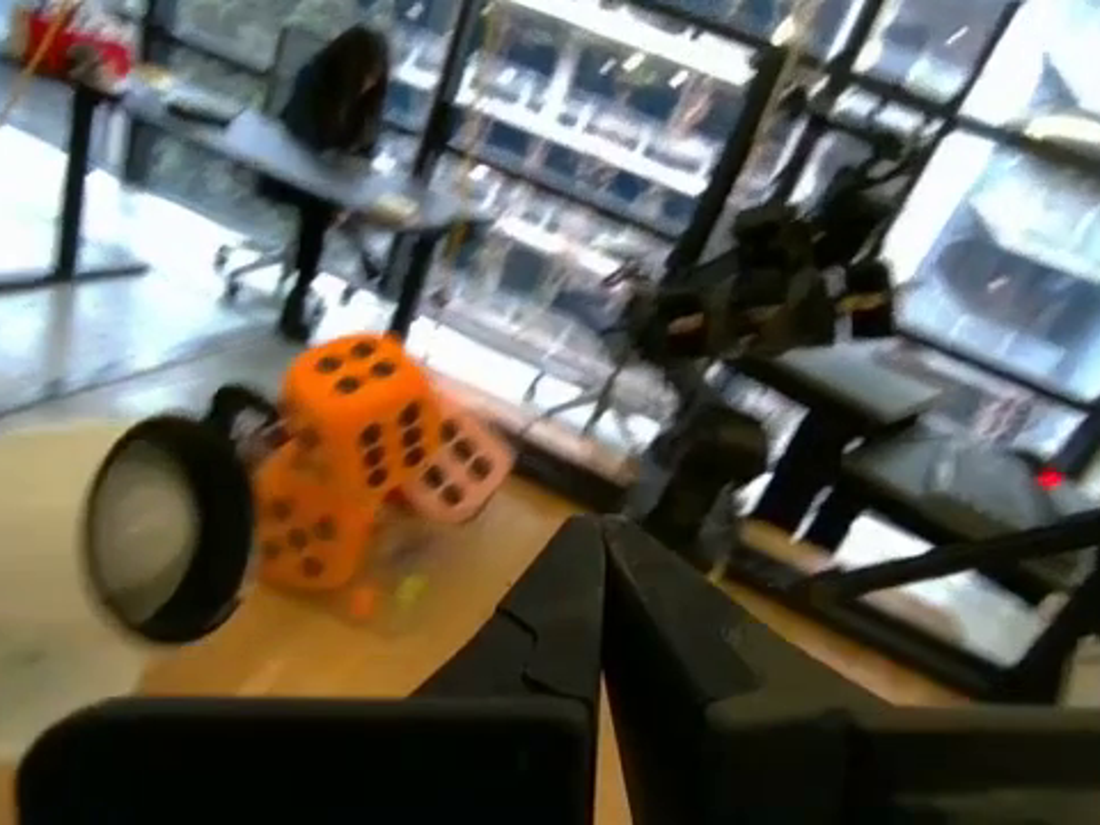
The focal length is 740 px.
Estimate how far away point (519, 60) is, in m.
3.17
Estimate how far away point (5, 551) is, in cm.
32.0
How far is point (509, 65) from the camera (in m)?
3.18
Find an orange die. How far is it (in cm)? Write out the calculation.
Position in the image: (360, 411)
Endpoints: (312, 349), (413, 474)
Size in pixels = √((413 - 312)² + (474 - 349)²) = 161 px
Actual size ≈ 12.0 cm
Depth = focal length × actual size / size in pixels = 740 × 12.0 / 161 = 55.2 cm
